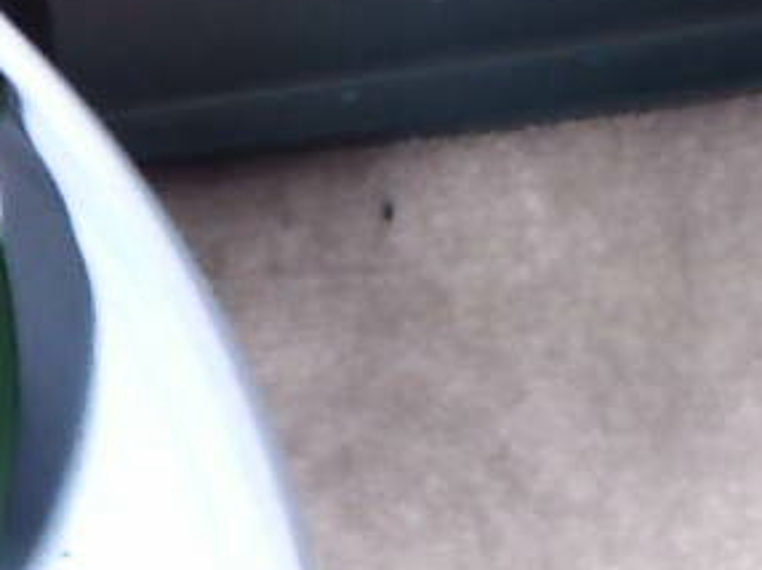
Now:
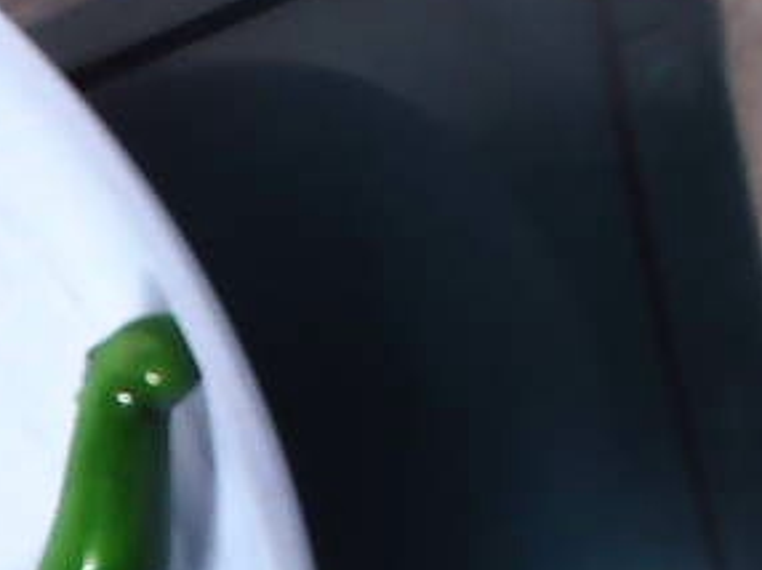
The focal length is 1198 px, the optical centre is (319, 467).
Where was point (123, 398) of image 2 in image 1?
moved
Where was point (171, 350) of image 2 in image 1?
moved
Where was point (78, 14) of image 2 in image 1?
out of view
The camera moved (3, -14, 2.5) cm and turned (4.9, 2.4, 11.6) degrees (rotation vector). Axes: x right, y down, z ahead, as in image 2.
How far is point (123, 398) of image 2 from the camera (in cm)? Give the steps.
Same point in image 1: it moved, so can't triangulate
Depth ~ 13.9 cm
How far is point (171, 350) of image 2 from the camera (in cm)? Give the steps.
Same point in image 1: it moved, so can't triangulate
Depth ~ 13.6 cm
